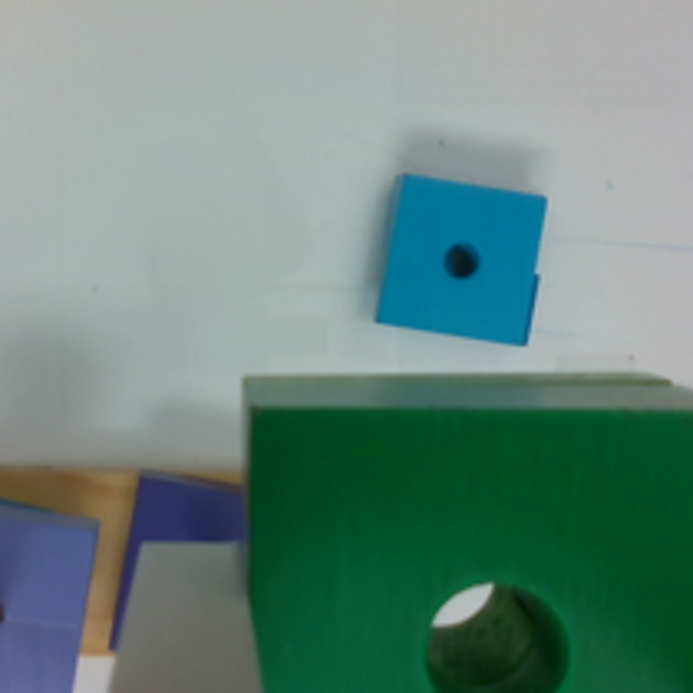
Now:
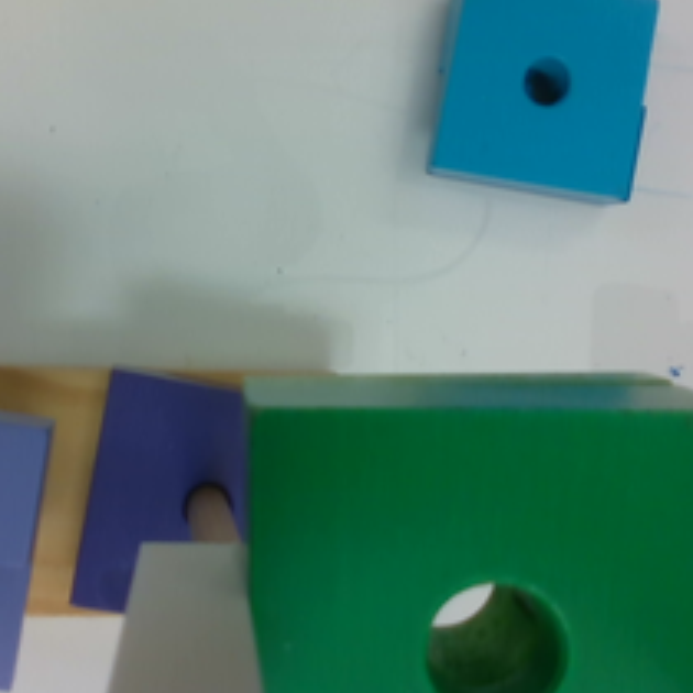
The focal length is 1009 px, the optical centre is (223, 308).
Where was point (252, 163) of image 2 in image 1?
[244, 313]
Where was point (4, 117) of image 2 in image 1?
[60, 281]
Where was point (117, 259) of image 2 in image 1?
[142, 386]
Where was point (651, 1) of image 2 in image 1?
[540, 199]
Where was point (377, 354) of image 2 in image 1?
hidden
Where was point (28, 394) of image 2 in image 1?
[76, 491]
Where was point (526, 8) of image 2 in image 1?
[446, 206]
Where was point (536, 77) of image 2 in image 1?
[454, 256]
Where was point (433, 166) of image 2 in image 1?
[379, 320]
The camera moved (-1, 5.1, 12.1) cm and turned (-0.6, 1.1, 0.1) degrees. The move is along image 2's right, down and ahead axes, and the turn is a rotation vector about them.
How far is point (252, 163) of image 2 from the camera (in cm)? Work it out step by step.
In image 1: (244, 313)
Lens distortion: small
With the camera's turn undone = (244, 313) rotated by (0.6, -1.1, -0.1) degrees = (225, 302)
Shift in y = 302 - 163 = 139 px
Pixels from centre = 302 - 308 = -6 px
Depth = (focal length × move down - pixels from centre × move ahead) / shift = (1009 × 5.1 - (-6) × 12.1) / 139 = (5145.9 - (-72.6)) / 139 = 5218.5 / 139 = 37.5 cm
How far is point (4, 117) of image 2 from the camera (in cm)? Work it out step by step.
In image 1: (60, 281)
Lens distortion: small
With the camera's turn undone = (60, 281) rotated by (0.6, -1.1, -0.1) degrees = (40, 271)
Shift in y = 271 - 117 = 154 px
Pixels from centre = 271 - 308 = -37 px
Depth = (focal length × move down - pixels from centre × move ahead) / shift = (1009 × 5.1 - (-37) × 12.1) / 154 = (5145.9 - (-447.7)) / 154 = 5593.6 / 154 = 36.3 cm
